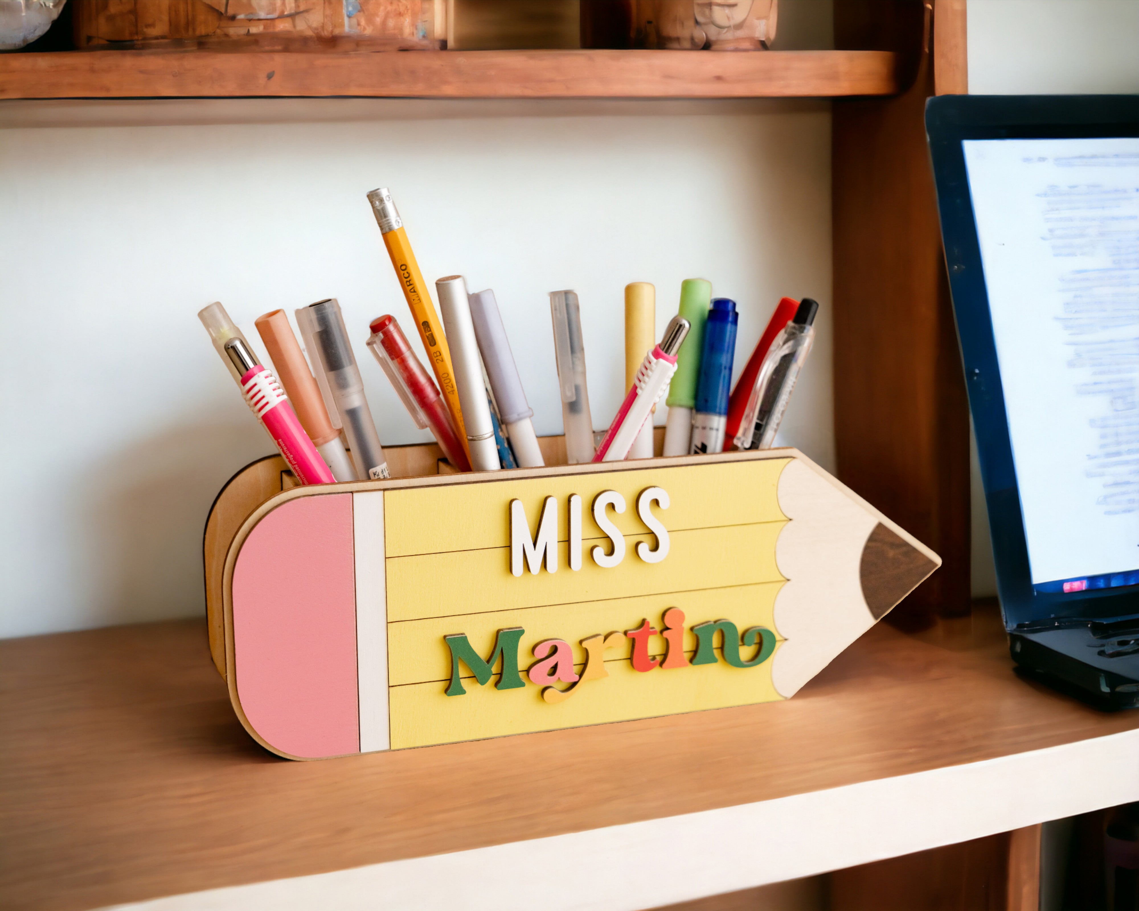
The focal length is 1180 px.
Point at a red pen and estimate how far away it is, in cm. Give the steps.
Position in the image: (416, 387)
Opposite edges: (375, 320), (466, 471)
Apparent size = sqrt((466 - 375)**2 + (471 - 320)**2) = 176 px
Physical size ~ 5.6 cm
Depth = focal length * physical size / apparent size = 1180 * 5.6 / 176 = 37.5 cm
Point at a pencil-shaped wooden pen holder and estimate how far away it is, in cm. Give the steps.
Position in the image: (536, 595)
Opposite edges: (211, 623), (940, 560)
Apparent size = sqrt((940 - 211)**2 + (623 - 560)**2) = 732 px
Physical size ~ 21.2 cm
Depth = focal length * physical size / apparent size = 1180 * 21.2 / 732 = 34.2 cm
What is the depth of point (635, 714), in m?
0.354
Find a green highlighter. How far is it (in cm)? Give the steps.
Position in the image: (688, 367)
Opposite edges: (674, 453), (700, 278)
Apparent size = sqrt((700 - 674)**2 + (453 - 278)**2) = 177 px
Physical size ~ 5.8 cm
Depth = focal length * physical size / apparent size = 1180 * 5.8 / 177 = 38.7 cm
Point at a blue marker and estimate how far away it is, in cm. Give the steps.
Position in the image: (714, 378)
Opposite edges: (705, 453), (725, 297)
Apparent size = sqrt((725 - 705)**2 + (453 - 297)**2) = 157 px
Physical size ~ 5.0 cm
Depth = focal length * physical size / apparent size = 1180 * 5.0 / 157 = 37.6 cm
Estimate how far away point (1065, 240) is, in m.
0.396
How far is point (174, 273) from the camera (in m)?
0.426
